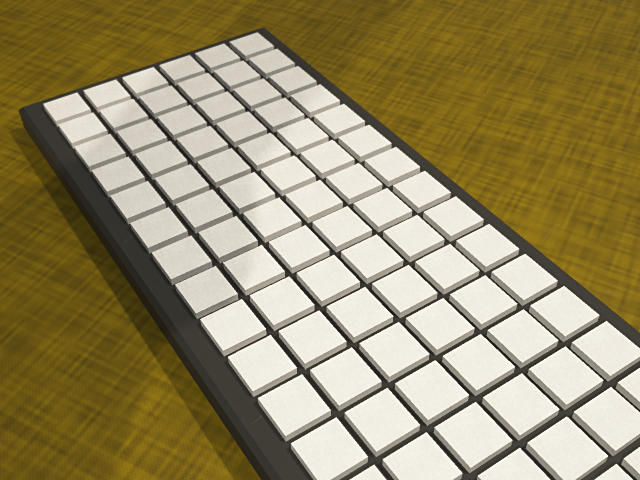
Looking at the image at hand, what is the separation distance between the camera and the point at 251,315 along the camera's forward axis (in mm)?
269

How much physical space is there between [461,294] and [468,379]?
3.6 centimetres

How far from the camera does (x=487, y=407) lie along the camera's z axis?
24.5cm

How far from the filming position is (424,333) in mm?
263

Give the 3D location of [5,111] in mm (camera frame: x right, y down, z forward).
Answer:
(-152, -62, 389)

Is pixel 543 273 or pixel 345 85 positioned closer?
pixel 543 273

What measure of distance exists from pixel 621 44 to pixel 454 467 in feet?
0.946

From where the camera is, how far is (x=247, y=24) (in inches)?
17.59

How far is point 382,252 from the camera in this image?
290 millimetres

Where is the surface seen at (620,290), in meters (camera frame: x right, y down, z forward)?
(0.112, 0.019, 0.301)

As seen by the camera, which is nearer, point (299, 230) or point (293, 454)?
point (293, 454)

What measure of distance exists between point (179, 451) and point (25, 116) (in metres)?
0.184

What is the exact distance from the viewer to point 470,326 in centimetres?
26.4

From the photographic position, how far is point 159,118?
1.151ft

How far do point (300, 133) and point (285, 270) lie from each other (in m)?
0.078

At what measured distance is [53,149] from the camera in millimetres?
341
